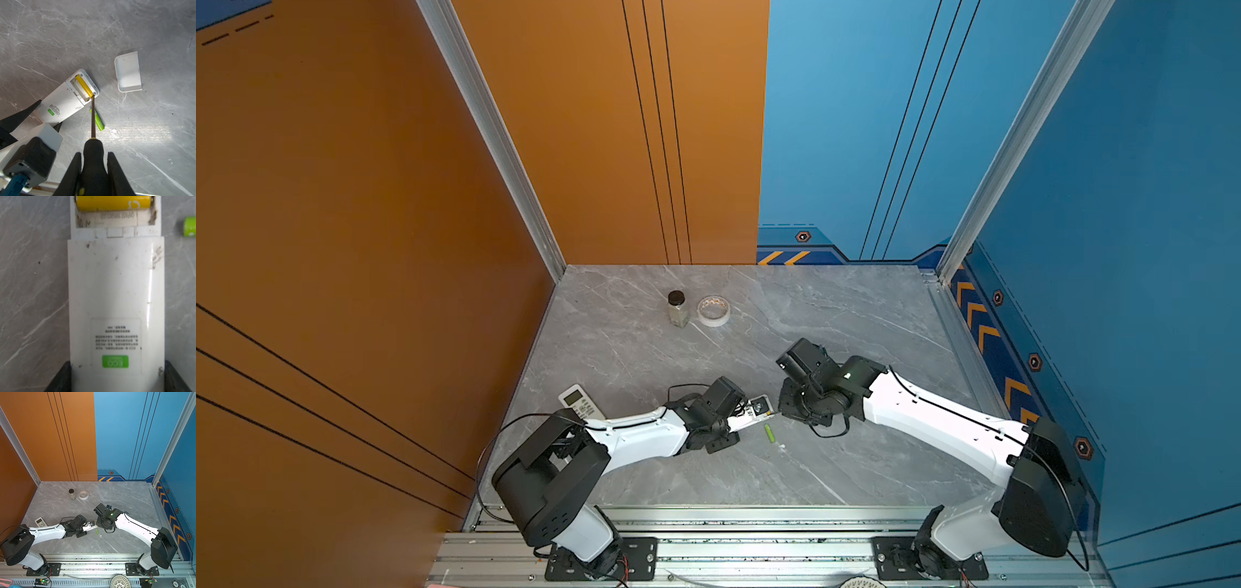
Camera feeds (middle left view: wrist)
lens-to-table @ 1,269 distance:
6.4 inches.
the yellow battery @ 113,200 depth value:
3.2 inches.
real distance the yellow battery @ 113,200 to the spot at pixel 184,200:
1.7 inches.
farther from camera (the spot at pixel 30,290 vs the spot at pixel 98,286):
The spot at pixel 30,290.
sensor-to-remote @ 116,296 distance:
3.3 inches.
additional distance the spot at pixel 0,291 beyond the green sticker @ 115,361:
3.1 inches.
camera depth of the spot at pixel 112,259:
3.2 inches.
